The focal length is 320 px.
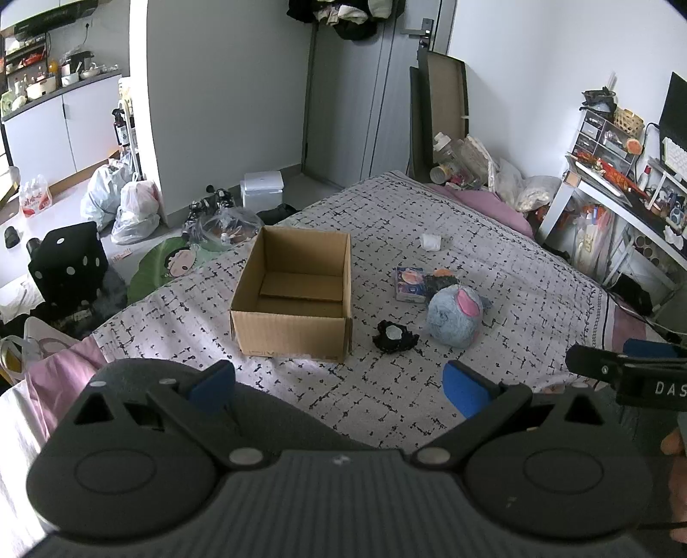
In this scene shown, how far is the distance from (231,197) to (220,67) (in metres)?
0.634

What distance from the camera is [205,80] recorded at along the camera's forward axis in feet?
3.560

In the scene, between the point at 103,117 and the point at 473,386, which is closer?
the point at 473,386

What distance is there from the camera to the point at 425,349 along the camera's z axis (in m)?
0.466

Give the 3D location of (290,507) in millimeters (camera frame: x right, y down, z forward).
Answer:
(-9, 38, 45)

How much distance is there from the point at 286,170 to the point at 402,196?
1.182 metres

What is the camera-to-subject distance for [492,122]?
1.048 m

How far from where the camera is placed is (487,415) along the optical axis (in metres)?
0.072

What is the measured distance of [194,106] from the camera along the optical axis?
112.9cm

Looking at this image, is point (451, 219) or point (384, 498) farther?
point (451, 219)

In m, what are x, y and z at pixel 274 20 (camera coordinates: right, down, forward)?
(-0.314, -1.265, 1.103)

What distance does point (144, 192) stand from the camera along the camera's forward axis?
1197 mm

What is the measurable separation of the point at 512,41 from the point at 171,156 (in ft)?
4.871

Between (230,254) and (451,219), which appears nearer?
(230,254)

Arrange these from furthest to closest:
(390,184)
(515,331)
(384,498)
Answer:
(390,184), (515,331), (384,498)

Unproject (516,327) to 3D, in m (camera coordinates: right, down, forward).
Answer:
(0.314, 0.073, 0.505)

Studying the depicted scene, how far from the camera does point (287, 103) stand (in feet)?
4.962

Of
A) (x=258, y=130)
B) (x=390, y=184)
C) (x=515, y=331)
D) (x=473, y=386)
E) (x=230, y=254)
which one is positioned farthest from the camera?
(x=258, y=130)

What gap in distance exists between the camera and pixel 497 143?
107.8cm

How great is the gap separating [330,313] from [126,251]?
1.207 meters

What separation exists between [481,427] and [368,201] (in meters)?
0.745

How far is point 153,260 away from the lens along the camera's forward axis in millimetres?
1191

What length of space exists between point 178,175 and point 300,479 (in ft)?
5.035
